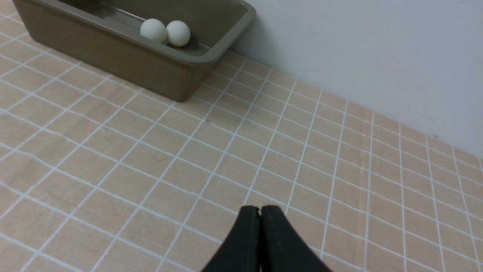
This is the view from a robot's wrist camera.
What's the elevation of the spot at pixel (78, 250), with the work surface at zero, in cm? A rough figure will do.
0 cm

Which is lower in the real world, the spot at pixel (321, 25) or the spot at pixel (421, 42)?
The spot at pixel (321, 25)

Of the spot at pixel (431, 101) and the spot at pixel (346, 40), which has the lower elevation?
The spot at pixel (431, 101)

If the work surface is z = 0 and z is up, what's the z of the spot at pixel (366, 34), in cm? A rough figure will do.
12 cm

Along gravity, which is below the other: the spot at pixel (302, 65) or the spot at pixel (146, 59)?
The spot at pixel (302, 65)

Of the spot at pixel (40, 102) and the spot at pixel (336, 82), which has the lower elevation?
The spot at pixel (40, 102)

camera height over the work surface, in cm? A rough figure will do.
31 cm

